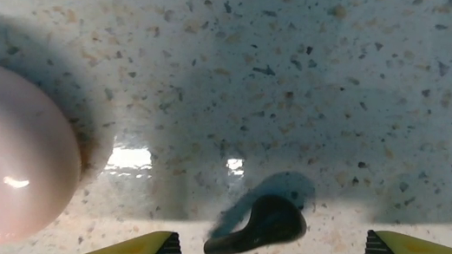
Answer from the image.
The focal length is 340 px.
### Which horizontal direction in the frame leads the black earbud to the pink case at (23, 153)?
left

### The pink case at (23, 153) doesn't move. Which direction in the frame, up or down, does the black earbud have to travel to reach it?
up

